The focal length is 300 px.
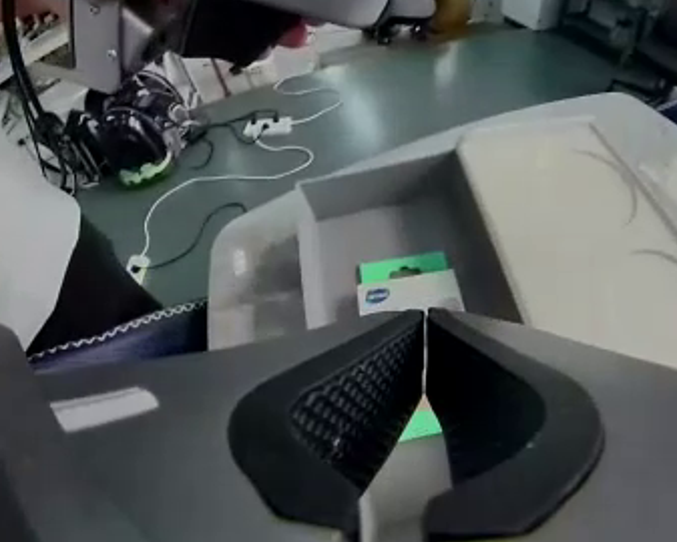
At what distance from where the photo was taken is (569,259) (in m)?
0.155

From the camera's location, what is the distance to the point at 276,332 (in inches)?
10.27

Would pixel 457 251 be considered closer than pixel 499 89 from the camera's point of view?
Yes

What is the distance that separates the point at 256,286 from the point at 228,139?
159.0 centimetres

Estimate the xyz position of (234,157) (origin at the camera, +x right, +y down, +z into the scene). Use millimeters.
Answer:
(-559, -545, 1516)

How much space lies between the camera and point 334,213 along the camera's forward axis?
0.904ft

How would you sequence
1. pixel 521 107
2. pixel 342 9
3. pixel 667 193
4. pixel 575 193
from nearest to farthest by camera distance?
pixel 342 9 → pixel 575 193 → pixel 667 193 → pixel 521 107

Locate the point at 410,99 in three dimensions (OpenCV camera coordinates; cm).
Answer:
(36.8, -93.6, 145.4)

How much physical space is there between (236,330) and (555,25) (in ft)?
9.358

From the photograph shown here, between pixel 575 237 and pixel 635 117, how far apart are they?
0.328 metres

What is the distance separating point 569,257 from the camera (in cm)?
15.6

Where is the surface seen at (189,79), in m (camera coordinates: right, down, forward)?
(-1.397, -1.515, 2.283)

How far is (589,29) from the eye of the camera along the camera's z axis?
1183mm

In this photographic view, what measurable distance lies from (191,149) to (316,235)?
1689 millimetres

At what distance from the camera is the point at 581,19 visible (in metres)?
1.235

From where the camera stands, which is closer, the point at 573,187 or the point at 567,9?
the point at 573,187

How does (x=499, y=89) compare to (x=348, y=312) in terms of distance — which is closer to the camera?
(x=348, y=312)

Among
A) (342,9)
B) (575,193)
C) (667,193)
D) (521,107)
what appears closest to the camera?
(342,9)

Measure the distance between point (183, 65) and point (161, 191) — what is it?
5.294 feet

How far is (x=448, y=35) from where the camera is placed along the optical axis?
178.3 cm

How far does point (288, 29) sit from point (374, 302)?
177mm

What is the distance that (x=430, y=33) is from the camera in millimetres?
1826

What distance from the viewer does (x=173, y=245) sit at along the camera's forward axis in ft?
4.448
